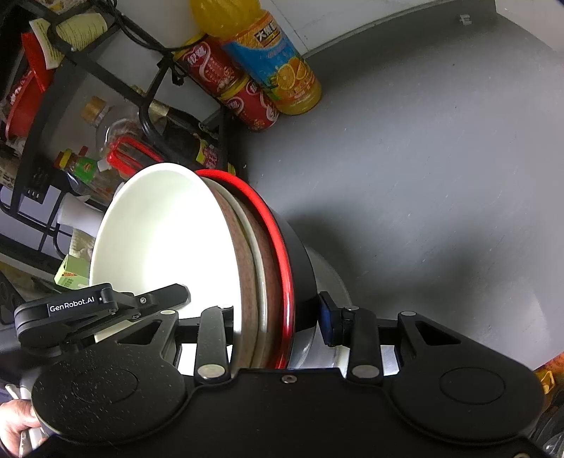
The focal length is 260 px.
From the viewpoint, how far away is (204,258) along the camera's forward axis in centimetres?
17.5

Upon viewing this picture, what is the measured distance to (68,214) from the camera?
318 mm

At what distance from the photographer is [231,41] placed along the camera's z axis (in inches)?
9.93

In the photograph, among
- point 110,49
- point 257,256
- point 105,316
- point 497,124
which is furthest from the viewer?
point 110,49

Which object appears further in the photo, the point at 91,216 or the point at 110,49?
the point at 91,216

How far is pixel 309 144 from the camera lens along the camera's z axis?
0.343 meters

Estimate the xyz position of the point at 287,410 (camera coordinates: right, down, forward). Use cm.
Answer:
(0.0, 3.7, 4.5)

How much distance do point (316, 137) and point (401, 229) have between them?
0.179 meters

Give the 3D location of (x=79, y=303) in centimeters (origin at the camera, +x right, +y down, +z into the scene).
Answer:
(-12.5, 4.2, 11.5)

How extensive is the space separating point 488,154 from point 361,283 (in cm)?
19.5

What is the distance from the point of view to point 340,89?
1.152 ft

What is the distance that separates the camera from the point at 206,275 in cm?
17.6

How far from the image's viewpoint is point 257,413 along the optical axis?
0.143ft

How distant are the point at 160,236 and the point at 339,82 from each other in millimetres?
344

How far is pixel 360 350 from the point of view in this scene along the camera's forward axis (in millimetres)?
67

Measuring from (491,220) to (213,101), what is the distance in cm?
44.5

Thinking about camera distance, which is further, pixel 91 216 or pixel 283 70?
pixel 91 216

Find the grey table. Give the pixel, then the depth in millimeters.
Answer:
(441, 176), 232 millimeters
